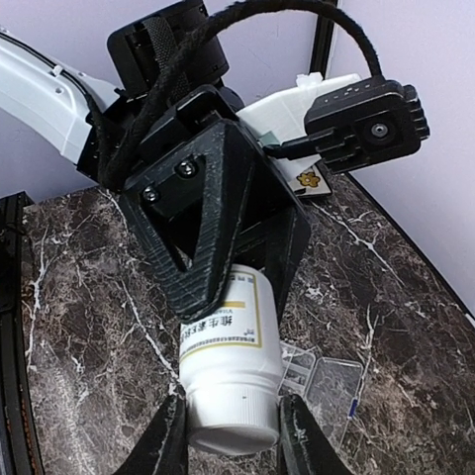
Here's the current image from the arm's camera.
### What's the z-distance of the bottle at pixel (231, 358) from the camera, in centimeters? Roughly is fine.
9 cm.

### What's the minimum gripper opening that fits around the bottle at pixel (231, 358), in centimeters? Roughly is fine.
3 cm.

